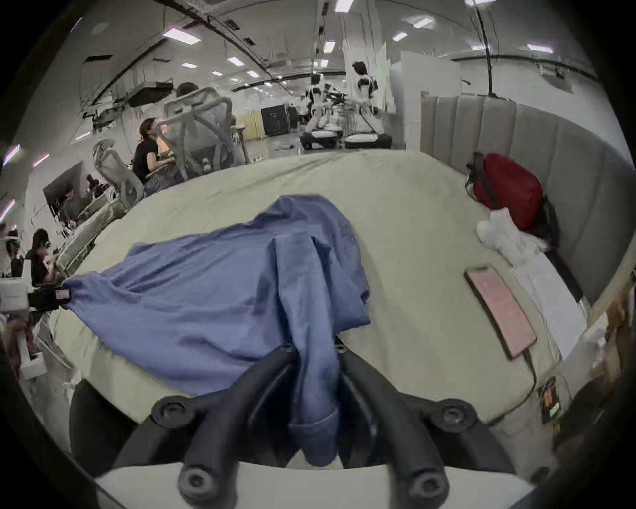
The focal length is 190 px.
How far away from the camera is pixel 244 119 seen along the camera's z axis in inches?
213.28

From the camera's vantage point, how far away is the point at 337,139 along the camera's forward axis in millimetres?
3108

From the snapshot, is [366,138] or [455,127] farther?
[366,138]

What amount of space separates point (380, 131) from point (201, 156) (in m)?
2.495

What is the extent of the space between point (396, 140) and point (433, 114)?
2523 mm

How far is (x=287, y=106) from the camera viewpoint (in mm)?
5255

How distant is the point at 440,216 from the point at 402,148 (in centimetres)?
287.1

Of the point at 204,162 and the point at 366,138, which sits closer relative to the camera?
the point at 204,162

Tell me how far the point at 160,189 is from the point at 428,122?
2063 mm

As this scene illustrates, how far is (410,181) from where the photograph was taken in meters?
0.547

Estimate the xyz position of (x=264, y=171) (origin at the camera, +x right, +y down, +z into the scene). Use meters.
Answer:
(-0.240, -0.370, 0.767)

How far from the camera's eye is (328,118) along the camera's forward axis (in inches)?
115.87

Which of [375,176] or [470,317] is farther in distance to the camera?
[375,176]

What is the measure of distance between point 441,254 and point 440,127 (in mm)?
780

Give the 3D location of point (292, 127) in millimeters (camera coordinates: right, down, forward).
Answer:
(-923, -4574, 5762)

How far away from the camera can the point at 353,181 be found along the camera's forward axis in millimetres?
561

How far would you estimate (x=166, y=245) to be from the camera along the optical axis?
36.1cm

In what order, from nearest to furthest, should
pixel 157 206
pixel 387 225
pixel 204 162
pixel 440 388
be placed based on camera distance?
pixel 440 388
pixel 387 225
pixel 157 206
pixel 204 162

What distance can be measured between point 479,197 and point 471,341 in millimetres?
473

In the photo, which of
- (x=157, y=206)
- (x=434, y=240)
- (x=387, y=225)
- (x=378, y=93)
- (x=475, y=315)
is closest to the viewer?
(x=475, y=315)

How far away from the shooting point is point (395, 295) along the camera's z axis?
0.244 meters

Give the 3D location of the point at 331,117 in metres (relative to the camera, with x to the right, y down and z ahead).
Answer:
(0.251, -2.564, 2.926)

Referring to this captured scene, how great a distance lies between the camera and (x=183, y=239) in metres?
0.374
